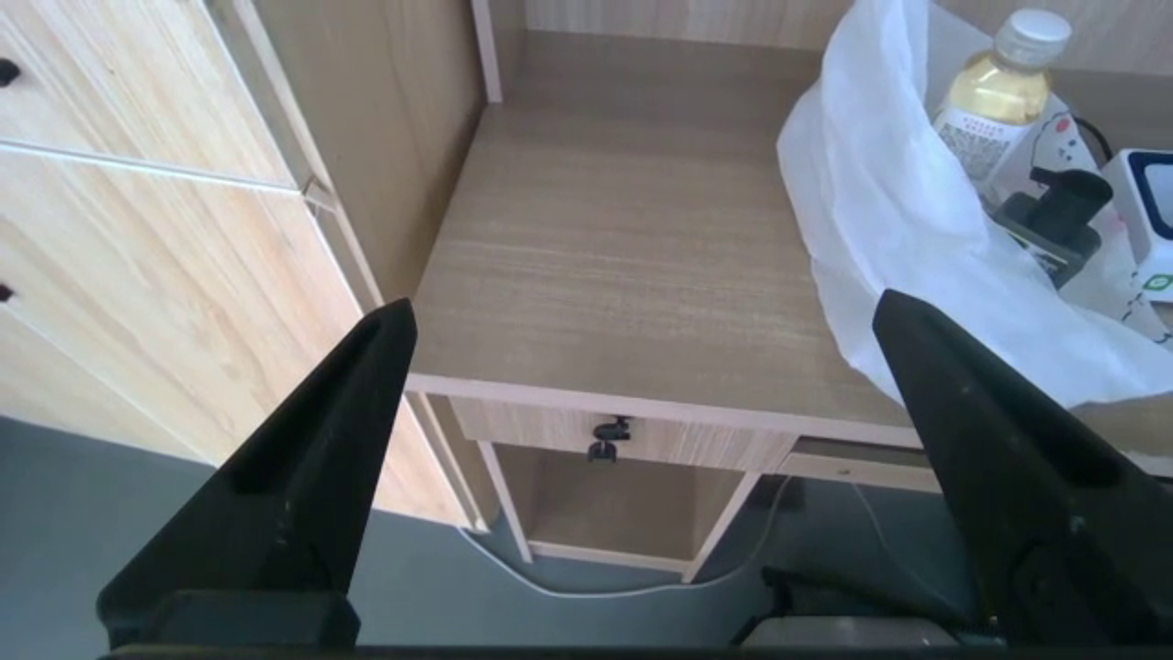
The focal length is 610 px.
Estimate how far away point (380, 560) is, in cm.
105.6
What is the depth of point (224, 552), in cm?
7.4
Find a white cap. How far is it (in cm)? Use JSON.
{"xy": [1032, 37], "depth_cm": 38.9}
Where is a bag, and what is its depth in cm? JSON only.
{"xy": [902, 235], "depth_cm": 40.8}
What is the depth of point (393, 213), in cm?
50.0
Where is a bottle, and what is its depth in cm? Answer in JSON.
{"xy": [999, 92], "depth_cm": 41.5}
